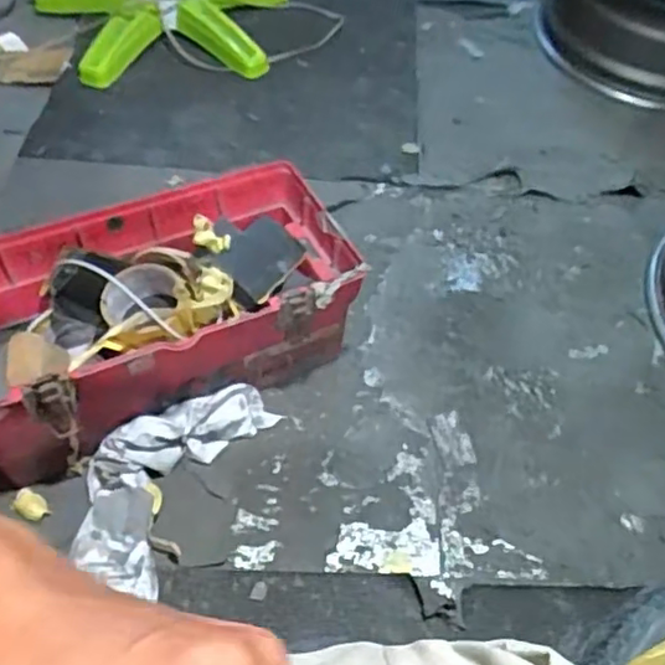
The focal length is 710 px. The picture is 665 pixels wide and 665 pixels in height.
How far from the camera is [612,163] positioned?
44.60 inches

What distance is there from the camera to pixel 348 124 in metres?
1.221

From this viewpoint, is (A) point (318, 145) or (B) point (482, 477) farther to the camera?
(A) point (318, 145)

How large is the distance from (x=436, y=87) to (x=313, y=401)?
0.687 m

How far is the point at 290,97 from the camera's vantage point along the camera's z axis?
1.268 m

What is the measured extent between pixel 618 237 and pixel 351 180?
0.417 m

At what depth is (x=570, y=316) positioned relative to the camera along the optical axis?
0.946 metres

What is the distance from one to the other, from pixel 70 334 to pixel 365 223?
0.435 m

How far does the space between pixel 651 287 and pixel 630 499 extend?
13.37 inches

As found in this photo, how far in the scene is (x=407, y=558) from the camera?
736mm

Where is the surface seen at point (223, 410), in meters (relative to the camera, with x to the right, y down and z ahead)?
(-0.120, 0.087, 0.807)

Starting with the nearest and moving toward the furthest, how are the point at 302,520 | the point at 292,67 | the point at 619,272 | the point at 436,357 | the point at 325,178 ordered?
the point at 302,520, the point at 436,357, the point at 619,272, the point at 325,178, the point at 292,67

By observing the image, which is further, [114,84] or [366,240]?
[114,84]

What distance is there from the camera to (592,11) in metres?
1.216

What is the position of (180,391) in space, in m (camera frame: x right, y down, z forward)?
(-0.160, 0.063, 0.769)

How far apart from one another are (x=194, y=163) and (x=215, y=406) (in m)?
0.479

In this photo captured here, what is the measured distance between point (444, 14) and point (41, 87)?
759mm

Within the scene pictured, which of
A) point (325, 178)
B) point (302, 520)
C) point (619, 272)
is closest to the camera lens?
point (302, 520)

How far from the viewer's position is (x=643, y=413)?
84.1 centimetres

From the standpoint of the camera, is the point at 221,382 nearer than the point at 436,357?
Yes

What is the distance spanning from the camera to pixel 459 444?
0.817 metres

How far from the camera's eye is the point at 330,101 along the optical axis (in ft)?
4.171

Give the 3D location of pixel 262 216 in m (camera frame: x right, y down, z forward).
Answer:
(-0.083, -0.139, 0.868)
